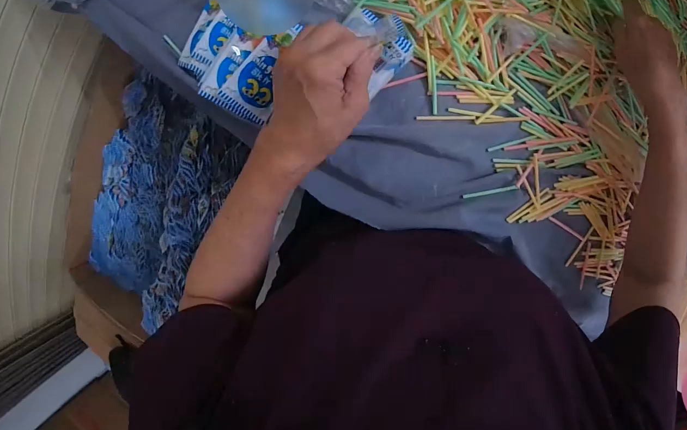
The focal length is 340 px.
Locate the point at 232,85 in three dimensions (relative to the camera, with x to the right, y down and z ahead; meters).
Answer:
(-0.111, -0.125, 0.302)

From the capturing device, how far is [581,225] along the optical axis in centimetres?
33.2

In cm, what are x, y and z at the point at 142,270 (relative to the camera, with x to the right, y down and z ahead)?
(-49.1, 14.2, 70.8)

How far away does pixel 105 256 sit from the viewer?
27.92 inches

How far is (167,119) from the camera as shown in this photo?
0.63 m

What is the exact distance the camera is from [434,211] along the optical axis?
334 millimetres

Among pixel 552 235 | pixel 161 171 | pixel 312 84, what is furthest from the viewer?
pixel 161 171

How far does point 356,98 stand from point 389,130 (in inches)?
3.37

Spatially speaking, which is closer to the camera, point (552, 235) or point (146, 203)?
point (552, 235)

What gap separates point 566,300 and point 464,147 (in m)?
0.23

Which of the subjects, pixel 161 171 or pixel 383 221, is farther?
pixel 161 171

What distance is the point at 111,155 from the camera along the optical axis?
25.02 inches

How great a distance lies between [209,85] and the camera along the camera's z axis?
1.003 ft

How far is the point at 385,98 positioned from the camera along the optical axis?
328mm

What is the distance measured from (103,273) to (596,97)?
1.06 metres

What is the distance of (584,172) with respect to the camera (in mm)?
310

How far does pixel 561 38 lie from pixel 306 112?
0.29m

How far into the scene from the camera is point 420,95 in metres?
0.33

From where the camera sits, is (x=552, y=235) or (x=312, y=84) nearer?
(x=312, y=84)

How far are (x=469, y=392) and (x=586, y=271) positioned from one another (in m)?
0.21

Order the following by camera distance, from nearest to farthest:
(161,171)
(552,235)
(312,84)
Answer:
(312,84), (552,235), (161,171)

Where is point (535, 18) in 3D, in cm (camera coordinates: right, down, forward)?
(19.9, -20.2, 26.3)

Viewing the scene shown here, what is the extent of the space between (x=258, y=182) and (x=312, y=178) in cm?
8.2
